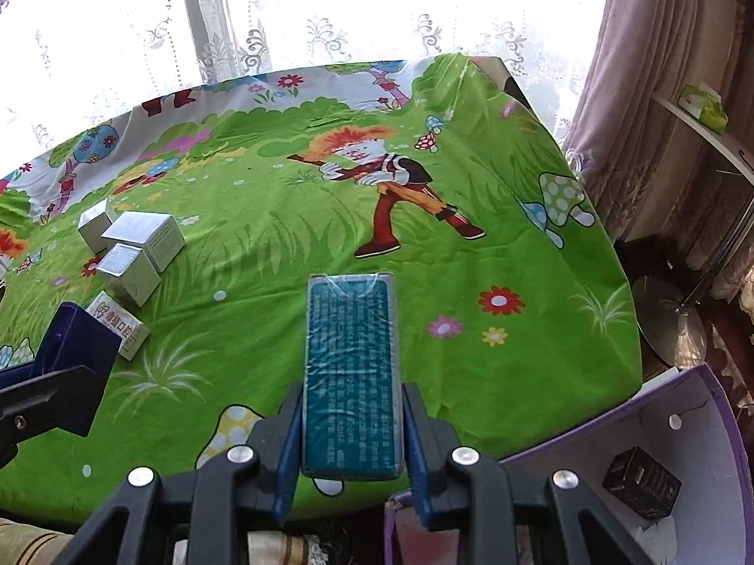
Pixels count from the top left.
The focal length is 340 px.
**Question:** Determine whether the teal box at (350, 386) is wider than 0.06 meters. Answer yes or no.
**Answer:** no

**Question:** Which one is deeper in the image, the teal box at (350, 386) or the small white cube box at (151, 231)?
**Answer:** The small white cube box, I'd say.

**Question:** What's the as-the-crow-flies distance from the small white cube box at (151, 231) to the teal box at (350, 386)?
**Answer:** Close to 24.9 centimeters.

